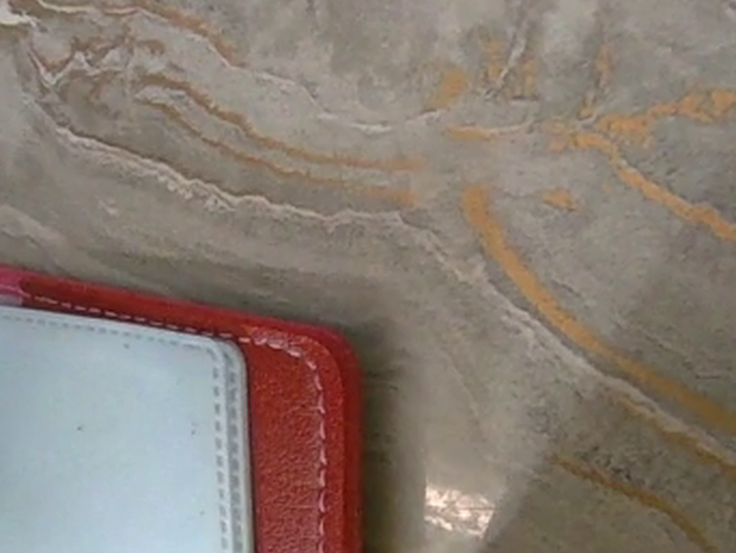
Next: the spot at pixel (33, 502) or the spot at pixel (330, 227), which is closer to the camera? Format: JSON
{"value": "spot at pixel (330, 227)"}
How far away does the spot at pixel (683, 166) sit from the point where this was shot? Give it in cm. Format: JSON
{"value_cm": 7}
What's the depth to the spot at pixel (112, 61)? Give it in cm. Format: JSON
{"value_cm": 11}
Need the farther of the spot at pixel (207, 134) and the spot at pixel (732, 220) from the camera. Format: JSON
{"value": "spot at pixel (207, 134)"}
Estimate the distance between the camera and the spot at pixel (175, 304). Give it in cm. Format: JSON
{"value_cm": 11}
